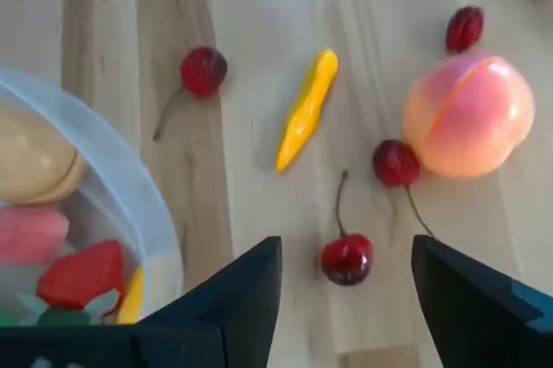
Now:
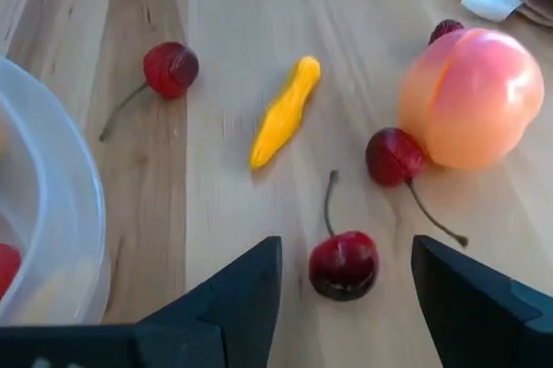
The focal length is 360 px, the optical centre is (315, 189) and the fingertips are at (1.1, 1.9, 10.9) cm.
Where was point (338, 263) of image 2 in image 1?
[343, 260]
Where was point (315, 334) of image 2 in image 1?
[327, 312]
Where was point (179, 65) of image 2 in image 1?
[211, 71]
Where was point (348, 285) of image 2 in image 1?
[350, 276]
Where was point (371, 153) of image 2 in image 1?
[377, 162]
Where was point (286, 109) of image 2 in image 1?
[306, 115]
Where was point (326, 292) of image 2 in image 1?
[335, 280]
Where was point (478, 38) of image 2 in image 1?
[477, 75]
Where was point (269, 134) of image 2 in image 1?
[291, 141]
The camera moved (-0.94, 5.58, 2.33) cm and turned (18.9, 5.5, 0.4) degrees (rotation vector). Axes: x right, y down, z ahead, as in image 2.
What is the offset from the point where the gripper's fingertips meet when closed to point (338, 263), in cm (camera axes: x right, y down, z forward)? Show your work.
Same point in image 1: (343, 260)
Lens distortion: small
Corrected for the turn = (343, 260) rotated by (-18.9, -5.5, -0.4) degrees = (310, 397)
Parallax in y = 397 - 263 = 134 px
Pixels from centre = 397 - 189 = 208 px
Depth = (focal length · move down - pixels from centre · move ahead) / parallax = (360 · 5.58 - 208 · 2.33) / 134 = (2008.8 - 484.64) / 134 = 1524.16 / 134 = 11.4 cm
Right of the camera = (x - centre x) · depth / focal length = (338 - 315) · 11.4 / 360 = 0.7 cm
Down from the camera = (y - centre y) · depth / focal length = (263 - 189) · 11.4 / 360 = 2.3 cm
From the fingertips = (right, down, depth) - fingertips = (0.7, 2.3, 11.4) - (1.1, 1.9, 10.9) = (-0.4, 0.4, 0.5) cm
Between the fingers? yes
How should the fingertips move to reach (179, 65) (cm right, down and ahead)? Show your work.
Same point in image 1: (211, 71)
Lens distortion: small
Corrected for the turn = (211, 71) rotated by (-18.9, -5.5, -0.4) degrees = (178, 193)
Parallax in y = 193 - 65 = 128 px
Pixels from centre = 193 - 189 = 4 px
Depth = (focal length · move down - pixels from centre · move ahead) / parallax = (360 · 5.58 - 4 · 2.33) / 128 = (2008.8 - 9.32) / 128 = 1999.48 / 128 = 15.6 cm
Right of the camera = (x - centre x) · depth / focal length = (179 - 315) · 15.6 / 360 = -5.9 cm
Down from the camera = (y - centre y) · depth / focal length = (65 - 189) · 15.6 / 360 = -5.4 cm
From the fingertips = (right, down, depth) - fingertips = (-5.9, -5.4, 15.6) - (1.1, 1.9, 10.9) = (-7.0, -7.3, 4.7) cm
Between the fingers? no
